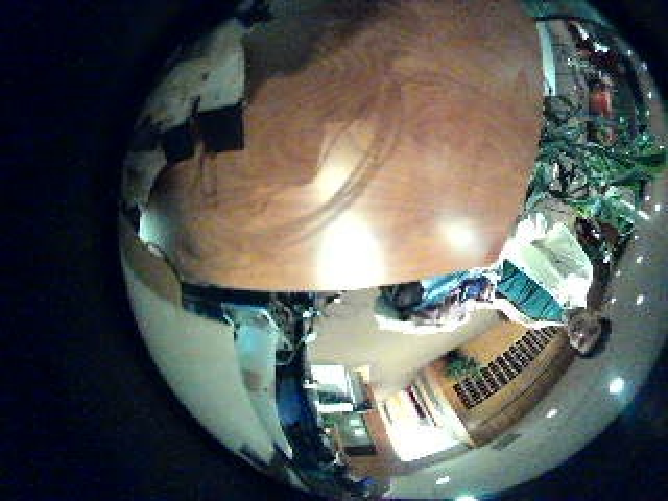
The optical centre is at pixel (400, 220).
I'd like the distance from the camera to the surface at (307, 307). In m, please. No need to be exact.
0.7 metres.
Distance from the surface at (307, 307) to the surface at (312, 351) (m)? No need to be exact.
1.7 metres.
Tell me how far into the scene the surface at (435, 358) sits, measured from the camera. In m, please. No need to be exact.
3.1 metres.
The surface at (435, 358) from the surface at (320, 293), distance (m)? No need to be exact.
3.9 metres.
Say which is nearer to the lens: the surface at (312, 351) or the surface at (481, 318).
The surface at (312, 351).
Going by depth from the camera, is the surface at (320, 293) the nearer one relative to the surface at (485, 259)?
No.
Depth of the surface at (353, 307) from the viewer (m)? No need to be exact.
1.3 metres.
